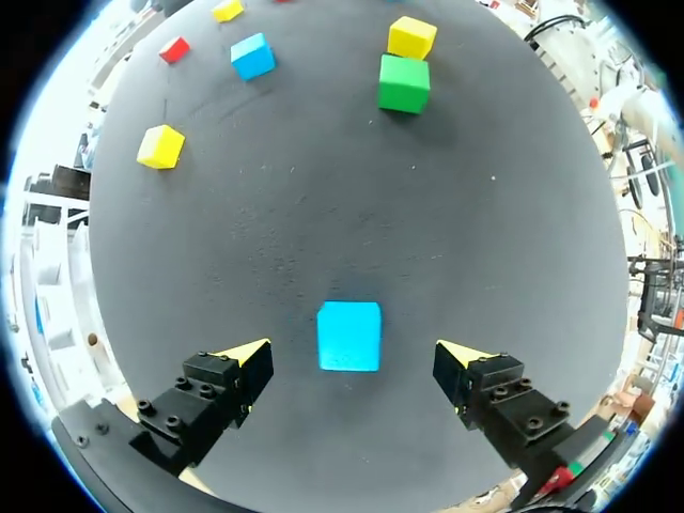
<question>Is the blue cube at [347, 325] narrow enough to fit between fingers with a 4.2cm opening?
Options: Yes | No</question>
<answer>Yes</answer>
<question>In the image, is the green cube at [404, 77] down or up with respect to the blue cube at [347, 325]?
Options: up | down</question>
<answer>up</answer>
